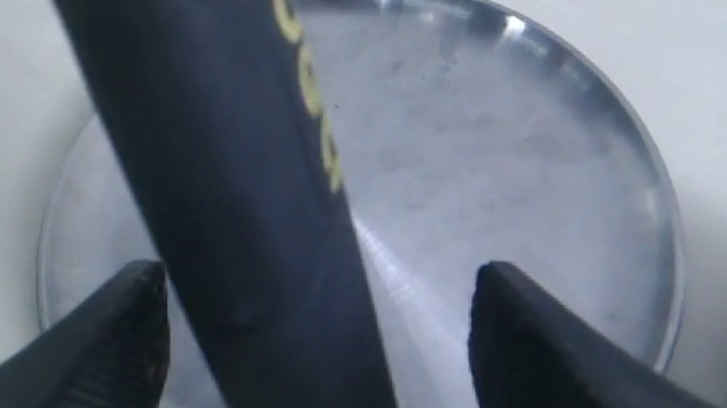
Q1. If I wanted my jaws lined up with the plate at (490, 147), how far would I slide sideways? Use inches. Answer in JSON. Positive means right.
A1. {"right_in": 3.2}

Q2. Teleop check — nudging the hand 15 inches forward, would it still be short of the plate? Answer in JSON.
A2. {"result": false}

